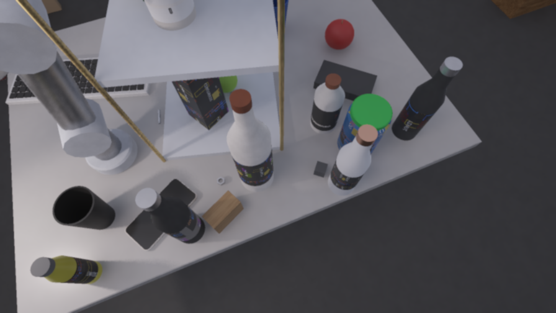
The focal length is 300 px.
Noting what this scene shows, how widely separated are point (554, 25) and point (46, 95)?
2.338 metres

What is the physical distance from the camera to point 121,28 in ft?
1.586

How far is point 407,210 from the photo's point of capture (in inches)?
49.47

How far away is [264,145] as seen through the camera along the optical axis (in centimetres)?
49.7

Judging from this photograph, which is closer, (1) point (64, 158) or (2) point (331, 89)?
(2) point (331, 89)

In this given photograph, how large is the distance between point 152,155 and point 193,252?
25.0 centimetres

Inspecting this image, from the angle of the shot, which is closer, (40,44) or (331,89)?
(40,44)

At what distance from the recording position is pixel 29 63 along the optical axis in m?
0.400

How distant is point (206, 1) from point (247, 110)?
0.230 m

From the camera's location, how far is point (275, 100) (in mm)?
751

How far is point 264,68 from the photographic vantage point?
1.479 feet

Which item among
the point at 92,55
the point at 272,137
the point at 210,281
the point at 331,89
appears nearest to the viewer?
the point at 331,89

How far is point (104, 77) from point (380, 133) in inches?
18.96

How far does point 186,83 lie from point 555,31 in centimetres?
209.9

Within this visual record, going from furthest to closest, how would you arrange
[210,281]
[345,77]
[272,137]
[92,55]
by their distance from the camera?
[210,281] > [92,55] > [345,77] > [272,137]

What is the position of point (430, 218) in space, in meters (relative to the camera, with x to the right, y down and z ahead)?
(0.632, 0.258, 1.241)

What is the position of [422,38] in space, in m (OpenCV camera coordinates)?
(0.791, -0.645, 1.648)

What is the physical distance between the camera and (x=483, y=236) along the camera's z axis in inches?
47.63

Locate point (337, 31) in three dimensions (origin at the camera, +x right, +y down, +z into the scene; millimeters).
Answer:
(154, -321, 775)

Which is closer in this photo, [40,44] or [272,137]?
[40,44]

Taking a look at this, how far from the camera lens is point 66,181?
68.5 centimetres

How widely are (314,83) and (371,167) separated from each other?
0.253 metres

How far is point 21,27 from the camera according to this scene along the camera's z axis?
0.361 metres
